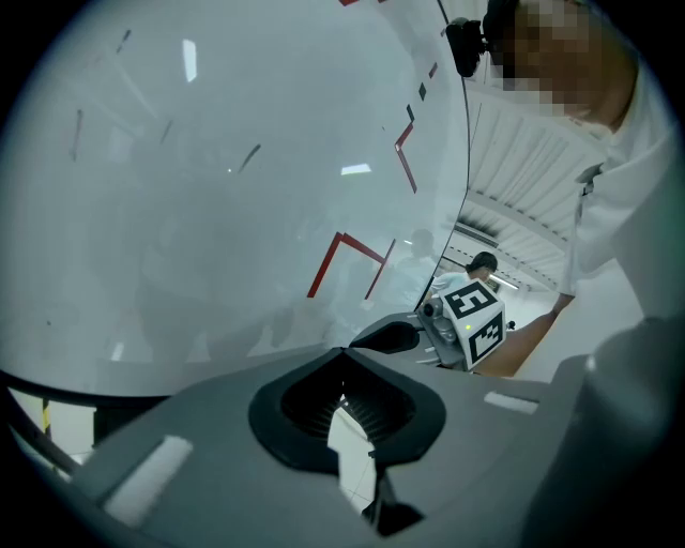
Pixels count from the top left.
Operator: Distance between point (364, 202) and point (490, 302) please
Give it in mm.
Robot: around 187 millimetres
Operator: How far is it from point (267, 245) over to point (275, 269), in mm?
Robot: around 24 millimetres
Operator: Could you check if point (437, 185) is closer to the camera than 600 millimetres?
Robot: yes
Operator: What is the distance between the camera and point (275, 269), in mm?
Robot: around 135 millimetres
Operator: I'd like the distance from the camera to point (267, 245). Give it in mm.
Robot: around 120 millimetres
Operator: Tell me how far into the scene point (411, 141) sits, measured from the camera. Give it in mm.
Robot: around 195 millimetres
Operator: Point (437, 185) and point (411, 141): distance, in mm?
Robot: around 197 millimetres
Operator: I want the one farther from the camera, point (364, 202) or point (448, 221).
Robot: point (448, 221)
